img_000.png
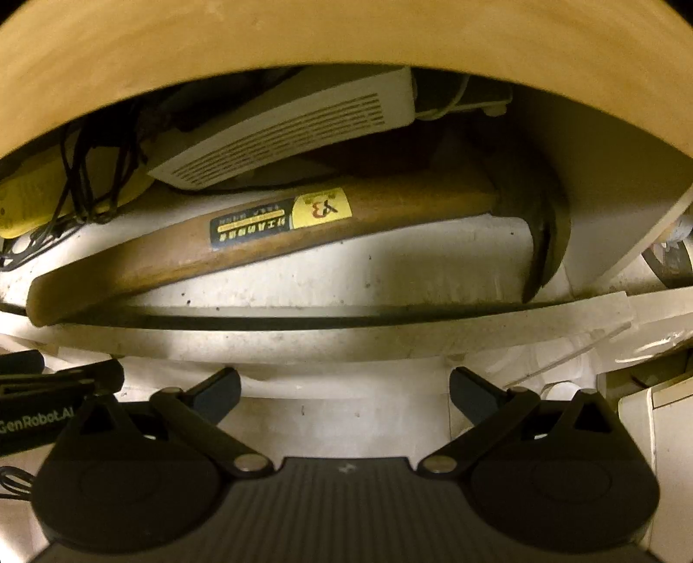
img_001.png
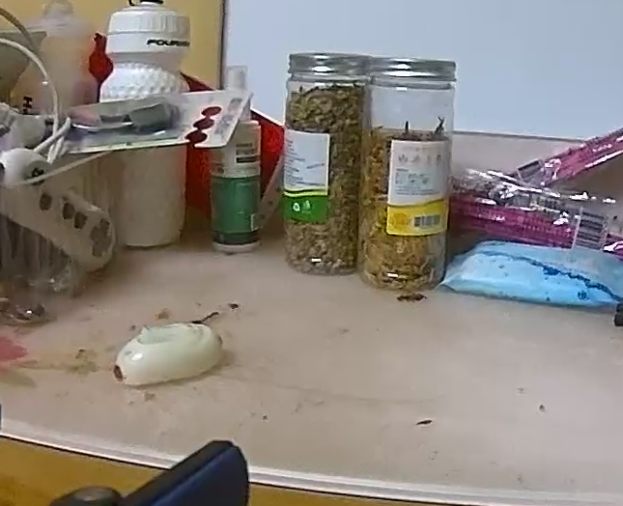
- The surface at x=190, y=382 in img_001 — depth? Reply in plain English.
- The range from the camera to the surface at x=190, y=382 in img_001 is 333 mm.
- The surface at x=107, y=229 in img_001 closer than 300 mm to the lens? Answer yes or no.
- no
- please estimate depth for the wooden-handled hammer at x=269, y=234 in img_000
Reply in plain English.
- The camera is separated from the wooden-handled hammer at x=269, y=234 in img_000 by 135 mm.
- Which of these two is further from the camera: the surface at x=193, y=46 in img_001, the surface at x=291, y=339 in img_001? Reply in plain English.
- Given the surface at x=193, y=46 in img_001 and the surface at x=291, y=339 in img_001, the farther one from the lens is the surface at x=193, y=46 in img_001.
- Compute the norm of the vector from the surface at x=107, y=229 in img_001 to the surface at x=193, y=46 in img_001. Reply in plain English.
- The actual distance between the surface at x=107, y=229 in img_001 and the surface at x=193, y=46 in img_001 is close to 231 mm.
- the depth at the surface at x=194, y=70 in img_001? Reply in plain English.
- The camera sees the surface at x=194, y=70 in img_001 at a depth of 636 mm.
